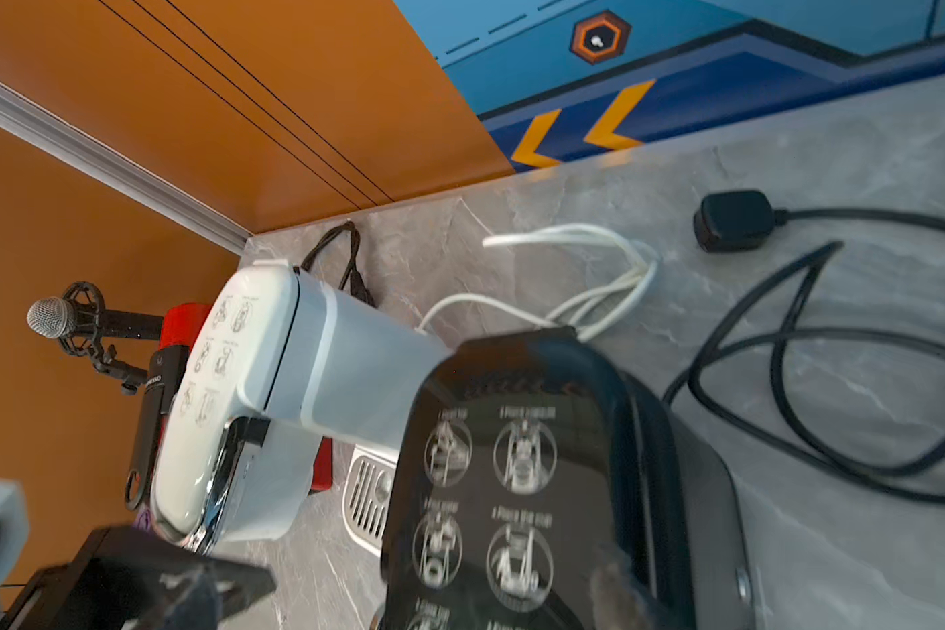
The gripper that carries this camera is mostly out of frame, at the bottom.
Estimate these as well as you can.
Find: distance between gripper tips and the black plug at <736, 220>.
36.5 cm
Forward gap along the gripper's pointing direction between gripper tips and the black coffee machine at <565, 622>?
2.2 cm
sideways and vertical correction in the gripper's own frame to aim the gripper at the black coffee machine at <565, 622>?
right 4.7 cm / down 4.4 cm
